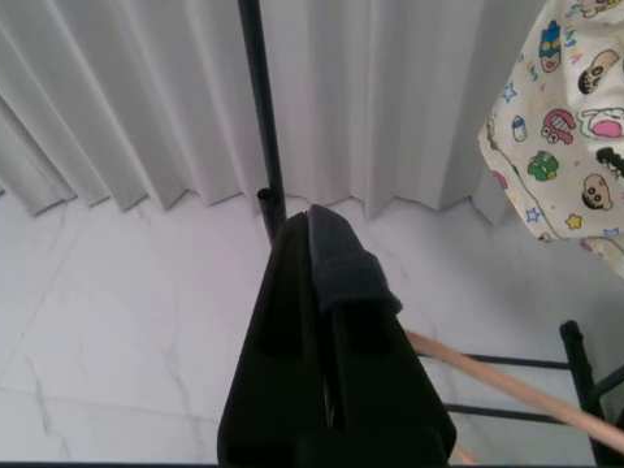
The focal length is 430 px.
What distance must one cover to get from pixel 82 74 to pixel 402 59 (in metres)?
0.913

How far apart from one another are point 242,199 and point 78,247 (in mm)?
640

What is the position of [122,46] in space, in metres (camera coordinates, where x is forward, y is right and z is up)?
(1.137, -0.533, 0.530)

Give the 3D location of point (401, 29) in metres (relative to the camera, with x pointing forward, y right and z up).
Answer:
(1.064, 0.216, 0.506)

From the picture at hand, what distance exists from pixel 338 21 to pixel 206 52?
1.188 feet

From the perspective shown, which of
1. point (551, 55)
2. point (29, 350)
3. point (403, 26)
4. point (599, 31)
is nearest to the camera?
point (599, 31)

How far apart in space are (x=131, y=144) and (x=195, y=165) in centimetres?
22.2

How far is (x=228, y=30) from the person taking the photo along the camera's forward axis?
1.089m

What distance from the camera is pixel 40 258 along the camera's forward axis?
147.6 cm

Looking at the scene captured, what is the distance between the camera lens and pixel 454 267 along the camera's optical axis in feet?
4.566

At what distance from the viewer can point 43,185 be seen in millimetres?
1582

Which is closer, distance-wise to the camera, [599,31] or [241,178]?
[599,31]

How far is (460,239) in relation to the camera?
1.446 meters

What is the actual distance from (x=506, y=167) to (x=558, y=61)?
0.624 feet

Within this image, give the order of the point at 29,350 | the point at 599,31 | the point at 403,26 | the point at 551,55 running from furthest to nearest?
the point at 29,350, the point at 403,26, the point at 551,55, the point at 599,31

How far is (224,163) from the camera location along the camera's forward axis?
1483mm

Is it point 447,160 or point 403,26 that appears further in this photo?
point 447,160

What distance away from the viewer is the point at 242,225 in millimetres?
1531

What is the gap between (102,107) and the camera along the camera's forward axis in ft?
4.189

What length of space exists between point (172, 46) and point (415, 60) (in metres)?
0.655

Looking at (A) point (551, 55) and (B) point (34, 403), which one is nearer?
(A) point (551, 55)

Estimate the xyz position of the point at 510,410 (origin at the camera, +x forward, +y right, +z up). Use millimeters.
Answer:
(1131, 507, -455)

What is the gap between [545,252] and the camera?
4.578ft
